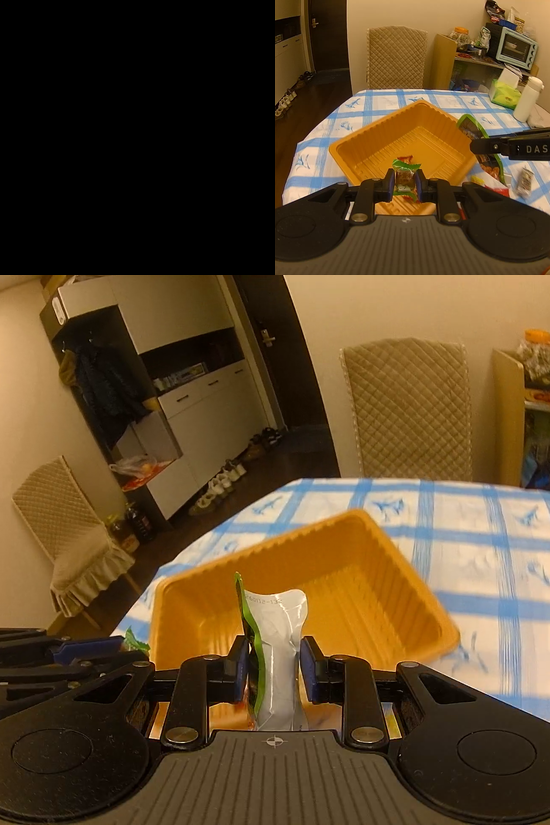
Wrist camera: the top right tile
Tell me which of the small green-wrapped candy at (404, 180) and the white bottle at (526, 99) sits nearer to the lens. small green-wrapped candy
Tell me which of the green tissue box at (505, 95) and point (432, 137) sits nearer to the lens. point (432, 137)
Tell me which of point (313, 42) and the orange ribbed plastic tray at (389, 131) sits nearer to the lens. orange ribbed plastic tray at (389, 131)
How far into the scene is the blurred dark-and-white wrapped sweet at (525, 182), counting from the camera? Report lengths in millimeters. 299
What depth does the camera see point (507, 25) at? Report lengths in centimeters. 81.3
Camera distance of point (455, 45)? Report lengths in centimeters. 83.1
